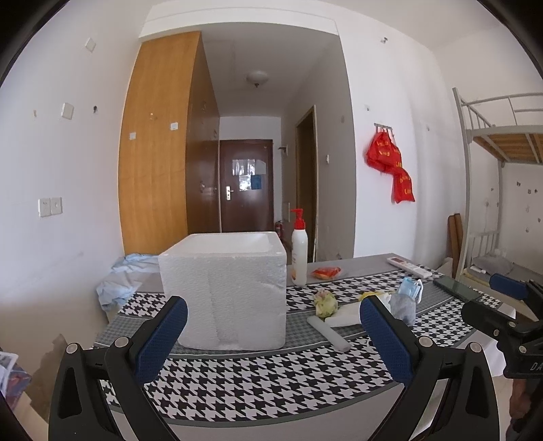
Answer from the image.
For this image, determine the depth of the spot at <184, 280>. Tell me briefly. 0.26 m or so.
Estimate the camera's range to the spot at <309, 148>. Tell me briefly. 2.81 m.
Is distance camera to the spot at <292, 294> smaller than 0.9 m? Yes
What's the z-distance of the spot at <392, 232> from the camera? Answer in a sentence. I'd say 1.61 m.
For this photo, is the spot at <301, 171> or the spot at <156, 174> closer to the camera? Answer in a sentence. The spot at <156, 174> is the nearer one.
From this vantage point, how far off is the spot at <251, 256>? Tell me briefly. Looks like 0.26 m.
